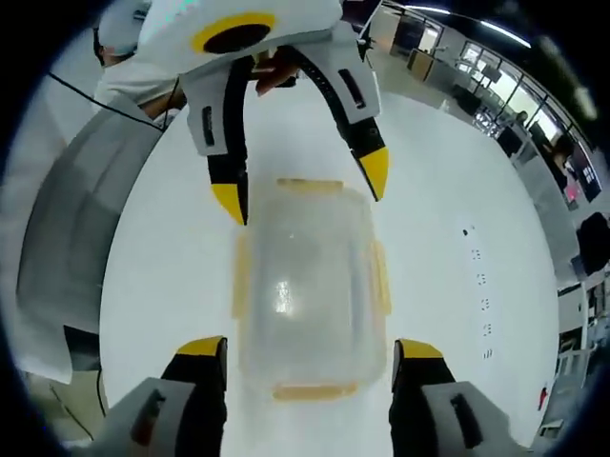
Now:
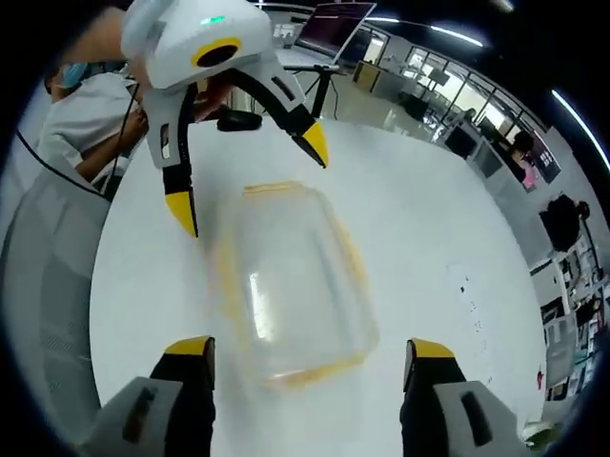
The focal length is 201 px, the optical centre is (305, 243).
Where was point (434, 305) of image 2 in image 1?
[427, 232]
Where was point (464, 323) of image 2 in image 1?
[464, 268]
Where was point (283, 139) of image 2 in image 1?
[311, 94]
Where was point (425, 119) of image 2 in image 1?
[478, 115]
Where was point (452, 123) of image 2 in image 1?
[503, 123]
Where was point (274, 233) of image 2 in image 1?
[285, 147]
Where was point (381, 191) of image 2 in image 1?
[391, 136]
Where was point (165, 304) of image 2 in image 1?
[190, 185]
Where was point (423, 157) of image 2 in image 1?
[449, 127]
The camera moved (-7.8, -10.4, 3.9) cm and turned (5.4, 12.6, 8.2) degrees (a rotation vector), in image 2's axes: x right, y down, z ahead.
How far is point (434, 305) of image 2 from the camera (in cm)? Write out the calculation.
Same point in image 1: (427, 232)
Lens distortion: too large to triangulate
Depth ≈ 24.5 cm
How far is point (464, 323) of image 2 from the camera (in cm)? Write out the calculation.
Same point in image 1: (464, 268)
Lens distortion: too large to triangulate
Depth ≈ 23.9 cm
